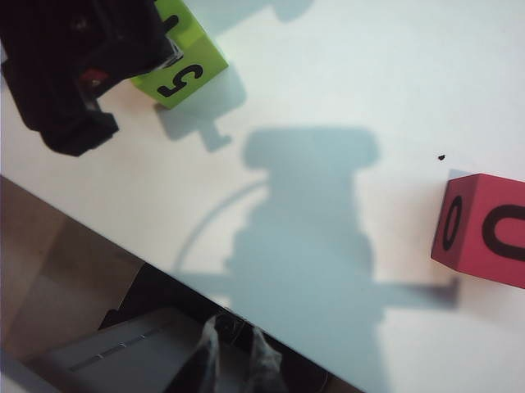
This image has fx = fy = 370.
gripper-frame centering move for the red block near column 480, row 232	111 mm to the right, 30 mm down
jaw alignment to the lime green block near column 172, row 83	56 mm to the left, 17 mm up
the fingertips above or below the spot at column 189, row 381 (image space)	above
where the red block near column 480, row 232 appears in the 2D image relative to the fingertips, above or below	above
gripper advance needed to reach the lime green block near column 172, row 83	180 mm
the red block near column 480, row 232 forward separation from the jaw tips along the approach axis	87 mm
